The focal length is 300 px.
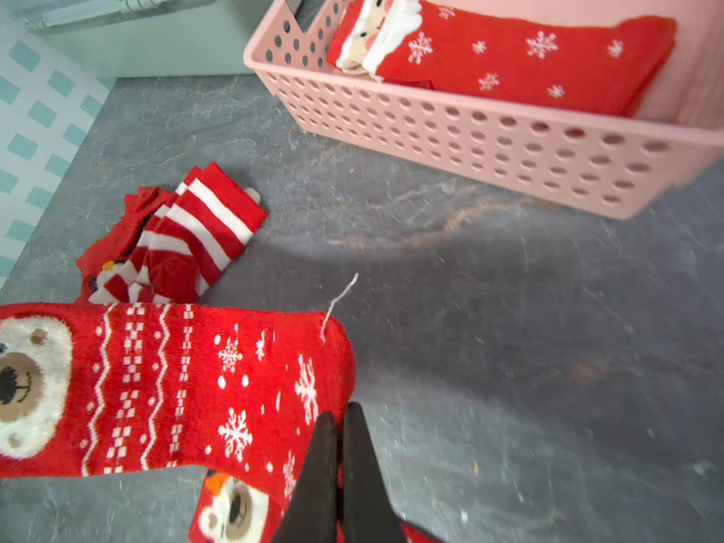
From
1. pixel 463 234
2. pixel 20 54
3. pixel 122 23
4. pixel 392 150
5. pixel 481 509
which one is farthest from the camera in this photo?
pixel 20 54

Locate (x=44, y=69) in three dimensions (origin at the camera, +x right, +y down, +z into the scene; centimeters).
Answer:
(-53.0, -31.4, 44.8)

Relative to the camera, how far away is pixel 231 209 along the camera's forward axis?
282 mm

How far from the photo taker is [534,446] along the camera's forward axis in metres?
0.184

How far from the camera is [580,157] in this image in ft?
0.547

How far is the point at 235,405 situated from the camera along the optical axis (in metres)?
0.156

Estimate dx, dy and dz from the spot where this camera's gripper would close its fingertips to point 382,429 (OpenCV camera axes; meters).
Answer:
(0.021, 0.050, 0.111)

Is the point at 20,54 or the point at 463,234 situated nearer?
the point at 463,234

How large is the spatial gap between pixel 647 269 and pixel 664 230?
0.083ft

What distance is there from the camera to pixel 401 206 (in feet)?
0.824

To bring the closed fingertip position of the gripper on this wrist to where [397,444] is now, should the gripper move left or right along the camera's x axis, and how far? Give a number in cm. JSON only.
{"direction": "right", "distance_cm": 3.0}

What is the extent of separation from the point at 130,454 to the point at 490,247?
25.0 centimetres

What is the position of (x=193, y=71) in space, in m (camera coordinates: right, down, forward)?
(-0.226, -0.250, 0.380)

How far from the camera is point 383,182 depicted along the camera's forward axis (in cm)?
26.2

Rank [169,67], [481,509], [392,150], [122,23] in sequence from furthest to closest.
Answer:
[169,67] > [122,23] > [392,150] > [481,509]

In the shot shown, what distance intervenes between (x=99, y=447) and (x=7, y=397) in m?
0.048

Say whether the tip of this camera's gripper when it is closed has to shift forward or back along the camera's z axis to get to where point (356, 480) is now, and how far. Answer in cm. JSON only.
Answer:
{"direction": "back", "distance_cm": 2.3}

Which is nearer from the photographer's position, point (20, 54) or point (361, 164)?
point (361, 164)

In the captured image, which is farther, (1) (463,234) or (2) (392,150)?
(2) (392,150)

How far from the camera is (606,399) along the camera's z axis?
182mm

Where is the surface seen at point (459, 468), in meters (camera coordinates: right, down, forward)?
(0.057, 0.109, 0.190)

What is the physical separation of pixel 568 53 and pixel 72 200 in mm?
608

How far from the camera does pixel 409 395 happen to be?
20.9 cm

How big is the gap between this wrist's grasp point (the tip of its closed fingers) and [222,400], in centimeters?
9.4

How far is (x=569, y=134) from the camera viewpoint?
159mm

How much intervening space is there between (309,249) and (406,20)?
0.686 ft

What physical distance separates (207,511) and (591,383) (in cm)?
26.3
